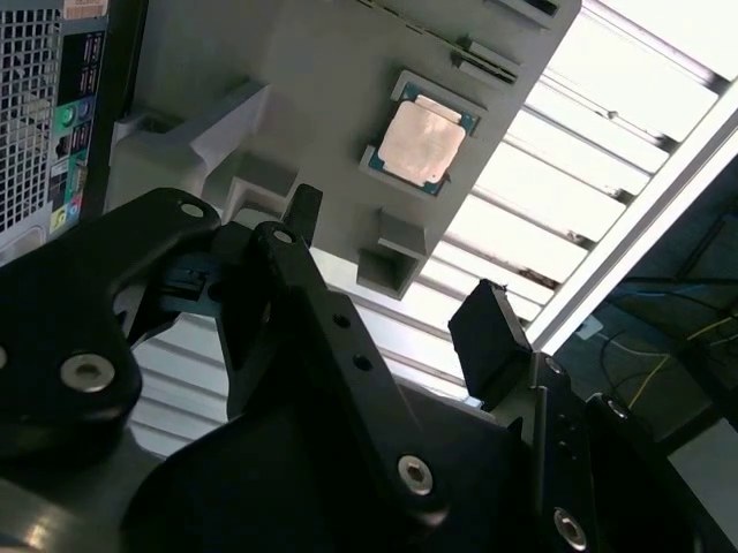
Verify: the spot at x=527, y=116 has smaller depth from the camera than the spot at x=620, y=332.
yes
Verify: the spot at x=432, y=209 has smaller depth from the camera than the spot at x=287, y=72.
no
Verify: the spot at x=438, y=74 has smaller depth from the camera than the spot at x=403, y=219.
yes
